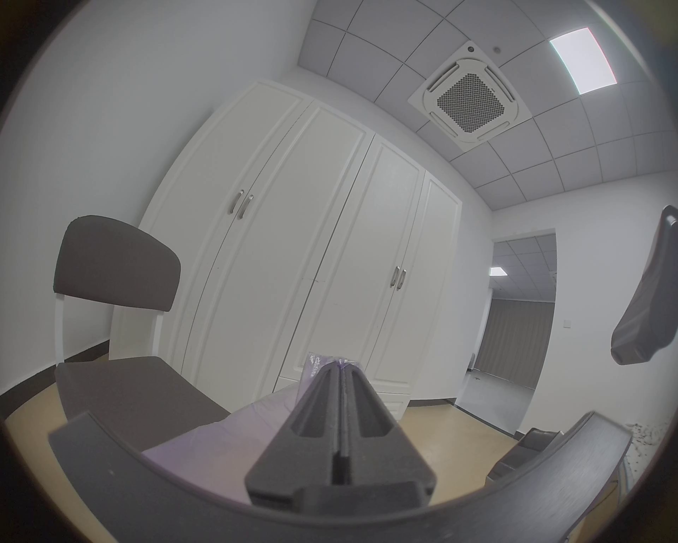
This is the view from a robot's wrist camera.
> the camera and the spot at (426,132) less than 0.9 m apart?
no
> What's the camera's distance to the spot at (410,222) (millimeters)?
948 mm
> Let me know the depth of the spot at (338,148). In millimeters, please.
812 mm
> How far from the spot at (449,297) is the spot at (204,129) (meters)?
2.392 m
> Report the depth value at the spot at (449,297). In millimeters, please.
1804 mm
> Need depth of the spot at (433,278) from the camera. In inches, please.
39.4 in
